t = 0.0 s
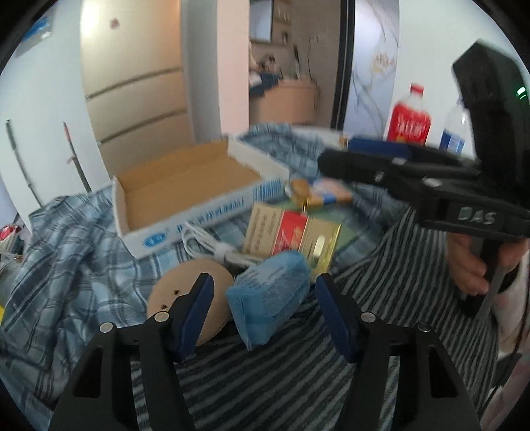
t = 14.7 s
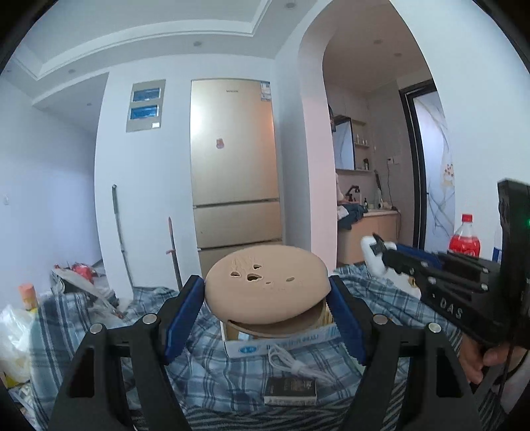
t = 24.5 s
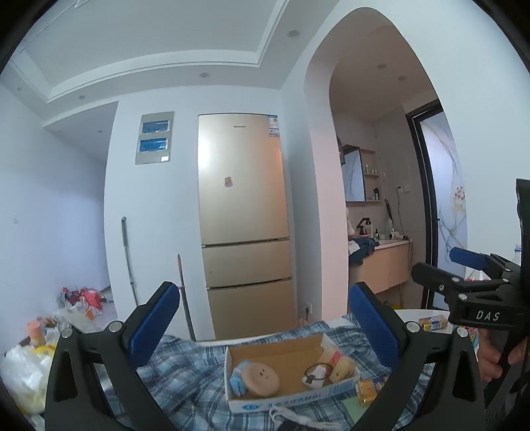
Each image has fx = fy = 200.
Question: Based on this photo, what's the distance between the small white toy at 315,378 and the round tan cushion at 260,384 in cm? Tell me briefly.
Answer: Looks like 10.4 centimeters.

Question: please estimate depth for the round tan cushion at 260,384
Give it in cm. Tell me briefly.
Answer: Approximately 28.4 centimeters.

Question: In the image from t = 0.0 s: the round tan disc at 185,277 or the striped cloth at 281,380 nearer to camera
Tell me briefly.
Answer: The striped cloth, I think.

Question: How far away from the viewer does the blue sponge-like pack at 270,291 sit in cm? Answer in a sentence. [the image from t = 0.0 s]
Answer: Its depth is about 11.3 centimeters.

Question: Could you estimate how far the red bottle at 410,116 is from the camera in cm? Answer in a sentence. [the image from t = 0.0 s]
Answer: It's about 28.4 centimeters away.

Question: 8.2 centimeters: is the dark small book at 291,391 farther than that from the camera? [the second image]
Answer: Yep

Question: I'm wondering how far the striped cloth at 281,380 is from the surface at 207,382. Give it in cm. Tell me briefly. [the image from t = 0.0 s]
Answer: Looks like 5.0 centimeters.

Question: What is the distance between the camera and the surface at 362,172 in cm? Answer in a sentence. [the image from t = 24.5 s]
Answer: The camera is 197.8 centimeters from the surface at 362,172.

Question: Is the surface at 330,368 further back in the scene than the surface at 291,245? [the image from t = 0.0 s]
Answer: Nope

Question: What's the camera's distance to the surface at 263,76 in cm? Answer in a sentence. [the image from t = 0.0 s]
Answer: The camera is 117.7 centimeters from the surface at 263,76.

